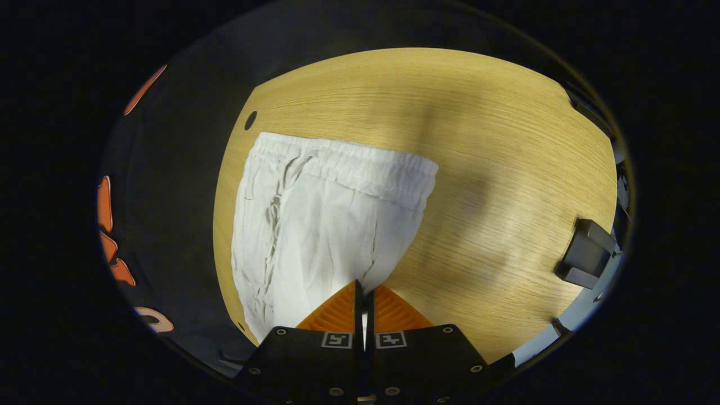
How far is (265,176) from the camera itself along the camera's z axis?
0.236m

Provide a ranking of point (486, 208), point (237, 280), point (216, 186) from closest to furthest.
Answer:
point (486, 208) → point (237, 280) → point (216, 186)

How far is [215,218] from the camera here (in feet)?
1.380

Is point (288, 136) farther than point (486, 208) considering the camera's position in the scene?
Yes

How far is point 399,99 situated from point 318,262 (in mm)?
201

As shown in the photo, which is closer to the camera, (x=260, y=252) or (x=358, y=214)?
(x=358, y=214)

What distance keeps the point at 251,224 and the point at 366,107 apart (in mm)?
261

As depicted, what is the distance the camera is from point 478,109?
0.353 feet

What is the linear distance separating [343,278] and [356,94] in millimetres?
221

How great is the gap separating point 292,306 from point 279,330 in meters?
0.164

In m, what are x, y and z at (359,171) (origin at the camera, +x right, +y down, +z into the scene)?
(-0.001, -0.035, 0.152)

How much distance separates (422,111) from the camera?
0.134 meters

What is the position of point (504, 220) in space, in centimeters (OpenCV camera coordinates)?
(10.5, 1.1, 10.1)

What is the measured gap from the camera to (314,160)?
18.1 centimetres

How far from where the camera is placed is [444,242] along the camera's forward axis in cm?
12.5

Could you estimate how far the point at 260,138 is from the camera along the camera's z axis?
0.259 metres

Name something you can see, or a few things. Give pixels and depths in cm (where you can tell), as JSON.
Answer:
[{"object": "trousers", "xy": [315, 230], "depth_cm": 17.1}, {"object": "dark clamp-like block", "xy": [587, 253]}, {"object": "elastic waistband", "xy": [360, 166], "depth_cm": 15.3}]

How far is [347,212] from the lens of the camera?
15.3 cm
